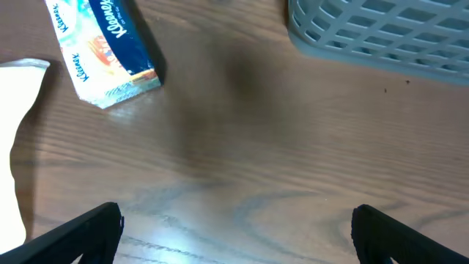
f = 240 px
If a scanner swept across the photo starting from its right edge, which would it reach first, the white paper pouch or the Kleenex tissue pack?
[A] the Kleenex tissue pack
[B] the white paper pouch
A
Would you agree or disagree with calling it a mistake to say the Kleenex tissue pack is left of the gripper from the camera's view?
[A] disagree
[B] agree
A
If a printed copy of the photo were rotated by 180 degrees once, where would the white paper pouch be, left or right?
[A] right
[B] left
A
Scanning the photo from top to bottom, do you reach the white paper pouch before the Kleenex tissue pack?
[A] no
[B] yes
A
